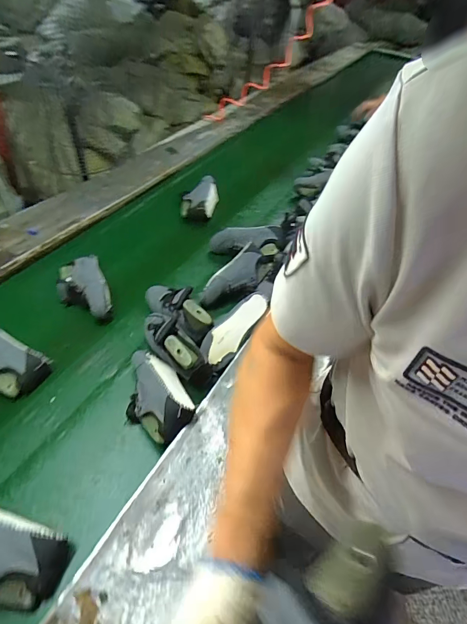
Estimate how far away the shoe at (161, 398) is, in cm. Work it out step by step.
Edge pixels: (131, 359), (194, 414)
Actual size across the line of sight ≈ 20.4 cm
Size in pixels = √((194 - 131)² + (414 - 359)²) = 84 px
Focal length ≈ 360 px
Distance = focal length × actual size / size in pixels = 360 × 20.4 / 84 = 87.4 cm
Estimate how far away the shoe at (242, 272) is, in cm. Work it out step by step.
Edge pixels: (206, 310), (270, 253)
Actual size across the line of sight ≈ 27.3 cm
Size in pixels = √((270 - 206)² + (310 - 253)²) = 86 px
Distance = focal length × actual size / size in pixels = 360 × 27.3 / 86 = 114.3 cm
